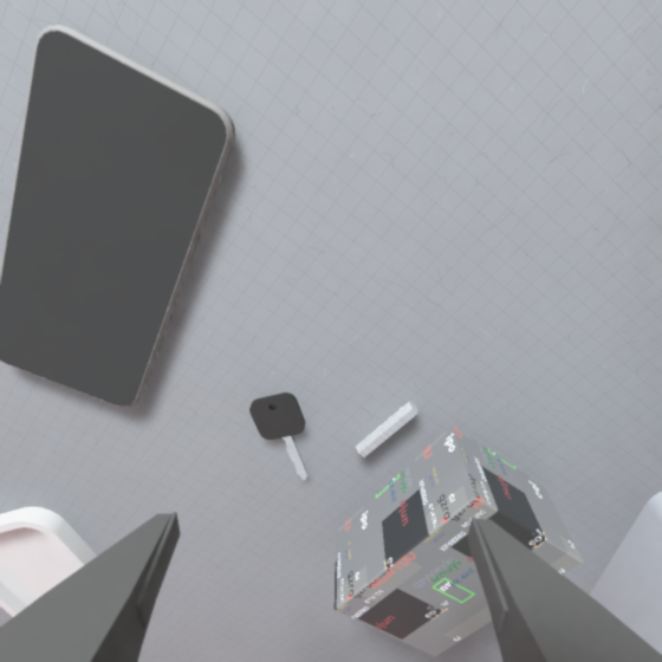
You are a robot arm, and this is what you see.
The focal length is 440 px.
Which is the shorter reach from the fingertips, the surface at (411, 611) or the box at (426, 546)?

the box at (426, 546)

Sideways and up-down adjustment to point the claw at the surface at (489, 650)? [millimeters]

123 mm right, 256 mm down

From the gripper's perspective, how far above or below its aim is the phone at (103, 214)? [millimeters]

74 mm up

How far are the fingers' ends from the tray at (36, 556)? [millimeters]

272 mm

how far left or right do the fingers have to go to be in line with the driver bit at (387, 429)
[millimeters]

31 mm right

Tell me the sideways offset of the phone at (103, 214) relative to the end effector. [millimeters]

94 mm left

